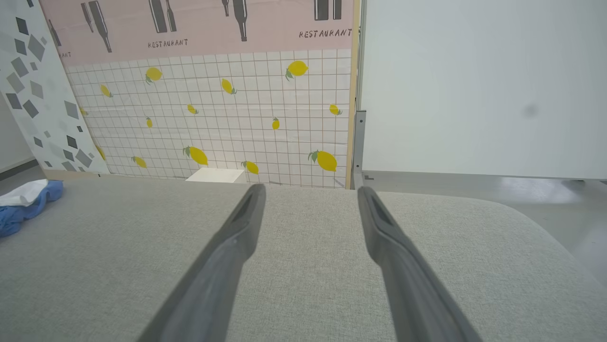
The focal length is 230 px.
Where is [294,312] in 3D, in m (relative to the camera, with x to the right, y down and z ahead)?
(-0.009, 0.149, 0.243)

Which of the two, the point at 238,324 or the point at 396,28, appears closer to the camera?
the point at 238,324

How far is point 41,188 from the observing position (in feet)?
1.477

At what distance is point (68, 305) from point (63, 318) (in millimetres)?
17

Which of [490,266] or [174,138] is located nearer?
[490,266]

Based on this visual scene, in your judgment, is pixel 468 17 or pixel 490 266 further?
pixel 468 17

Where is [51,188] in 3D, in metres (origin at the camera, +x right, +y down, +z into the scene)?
(-0.522, 0.040, 0.462)

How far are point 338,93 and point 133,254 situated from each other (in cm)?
75.0

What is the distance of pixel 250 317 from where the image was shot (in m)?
0.239

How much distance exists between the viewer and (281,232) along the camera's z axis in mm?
352

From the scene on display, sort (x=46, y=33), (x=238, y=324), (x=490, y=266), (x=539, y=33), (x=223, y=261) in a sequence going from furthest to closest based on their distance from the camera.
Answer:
(x=46, y=33), (x=539, y=33), (x=490, y=266), (x=238, y=324), (x=223, y=261)

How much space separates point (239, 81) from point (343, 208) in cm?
70.0

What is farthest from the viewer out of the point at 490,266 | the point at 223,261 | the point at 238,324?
the point at 490,266

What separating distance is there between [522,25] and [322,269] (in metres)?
1.103

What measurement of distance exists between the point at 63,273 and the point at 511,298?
1.787 feet

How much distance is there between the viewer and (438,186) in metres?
1.113

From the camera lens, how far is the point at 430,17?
831mm

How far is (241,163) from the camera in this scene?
41.48 inches

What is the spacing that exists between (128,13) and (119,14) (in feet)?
0.140

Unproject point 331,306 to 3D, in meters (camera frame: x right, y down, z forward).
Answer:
(0.030, 0.144, 0.245)

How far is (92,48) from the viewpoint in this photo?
924 mm

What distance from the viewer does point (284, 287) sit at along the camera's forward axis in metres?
0.268

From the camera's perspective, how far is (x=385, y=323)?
8.97 inches
